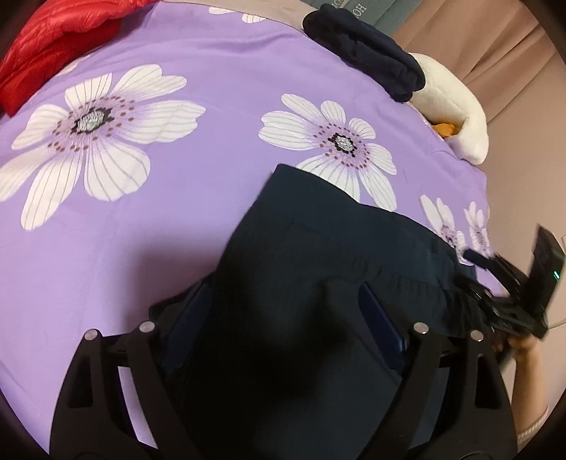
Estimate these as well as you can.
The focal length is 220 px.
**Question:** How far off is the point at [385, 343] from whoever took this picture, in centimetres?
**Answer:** The estimated depth of the point at [385, 343] from the camera is 7.7 cm.

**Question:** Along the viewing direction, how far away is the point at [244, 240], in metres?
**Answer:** In camera coordinates, the point at [244, 240] has a depth of 0.151 m.

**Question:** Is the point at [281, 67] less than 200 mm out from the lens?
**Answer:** No.

